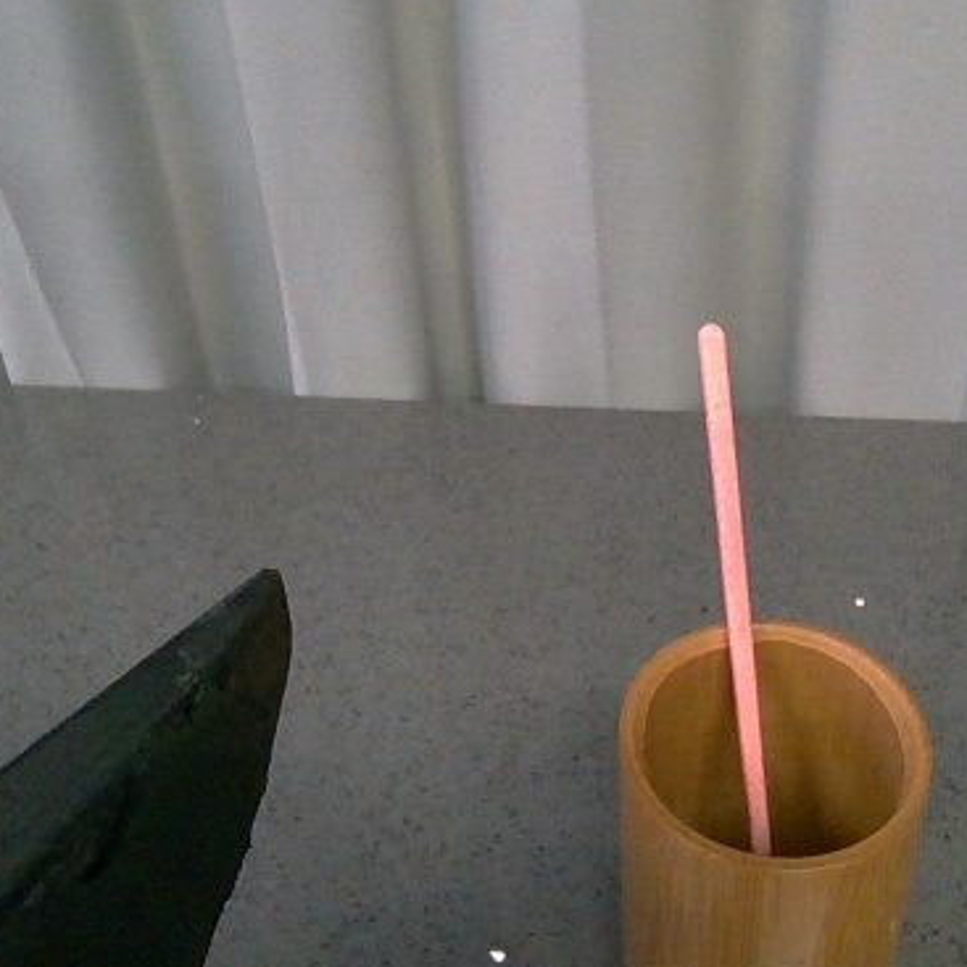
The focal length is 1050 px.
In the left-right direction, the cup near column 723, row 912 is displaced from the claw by 18 millimeters right.
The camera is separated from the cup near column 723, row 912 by 255 millimeters.
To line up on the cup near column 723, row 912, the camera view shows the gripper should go down.
